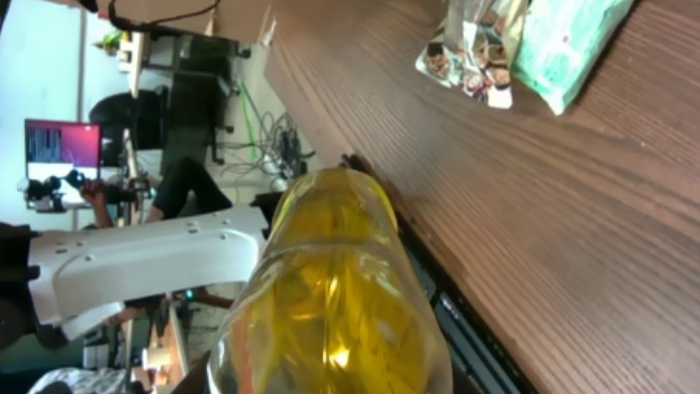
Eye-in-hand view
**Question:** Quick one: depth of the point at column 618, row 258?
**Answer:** Maybe 34.9 centimeters.

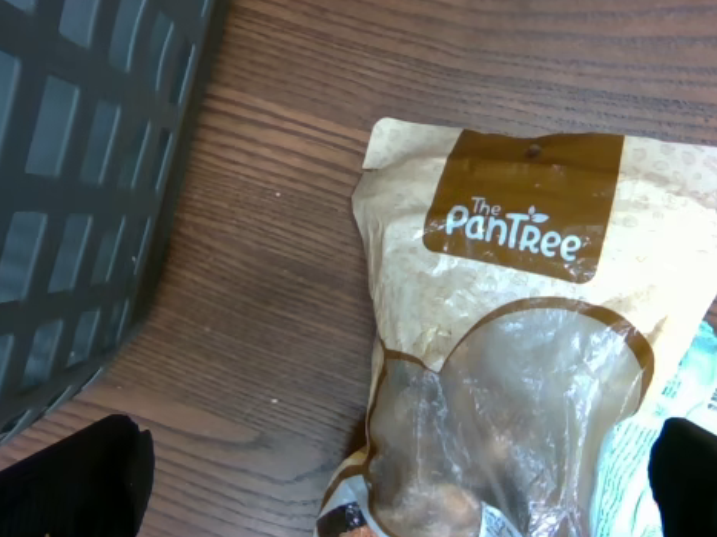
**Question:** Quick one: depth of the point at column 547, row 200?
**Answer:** Maybe 19.5 centimeters.

